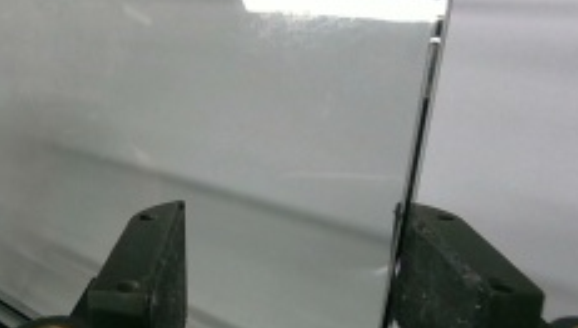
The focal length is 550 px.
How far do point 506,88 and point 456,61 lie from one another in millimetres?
20

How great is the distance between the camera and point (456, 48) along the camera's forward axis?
193 mm

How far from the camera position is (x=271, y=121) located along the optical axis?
0.15 metres

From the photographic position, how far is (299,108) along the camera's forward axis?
5.68 inches

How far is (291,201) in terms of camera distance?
0.14 metres

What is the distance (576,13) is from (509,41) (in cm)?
2.0

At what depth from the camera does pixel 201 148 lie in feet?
0.54

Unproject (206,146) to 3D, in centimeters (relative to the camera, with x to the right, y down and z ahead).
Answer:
(-2.5, -0.5, 16.2)

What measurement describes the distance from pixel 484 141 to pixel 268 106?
7.1cm

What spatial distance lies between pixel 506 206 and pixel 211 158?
3.46 inches

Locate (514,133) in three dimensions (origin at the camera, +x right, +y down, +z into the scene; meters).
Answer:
(0.068, -0.009, 0.172)

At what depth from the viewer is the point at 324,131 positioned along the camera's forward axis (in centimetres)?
14.0

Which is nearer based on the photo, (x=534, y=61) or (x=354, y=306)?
(x=354, y=306)

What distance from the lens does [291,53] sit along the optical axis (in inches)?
5.81

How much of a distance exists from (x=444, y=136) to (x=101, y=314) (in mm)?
142

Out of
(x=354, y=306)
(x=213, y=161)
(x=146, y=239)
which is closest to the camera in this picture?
(x=146, y=239)

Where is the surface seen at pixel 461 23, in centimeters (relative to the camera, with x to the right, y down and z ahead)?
(5.9, -4.7, 19.6)

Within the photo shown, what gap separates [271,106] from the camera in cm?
14.9

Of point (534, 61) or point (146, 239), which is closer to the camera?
point (146, 239)

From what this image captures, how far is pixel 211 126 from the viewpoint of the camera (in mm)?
162

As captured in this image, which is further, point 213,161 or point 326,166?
point 213,161

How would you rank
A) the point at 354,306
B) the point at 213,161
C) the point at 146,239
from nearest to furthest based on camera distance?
the point at 146,239
the point at 354,306
the point at 213,161

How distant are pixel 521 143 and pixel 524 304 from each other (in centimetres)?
11.6
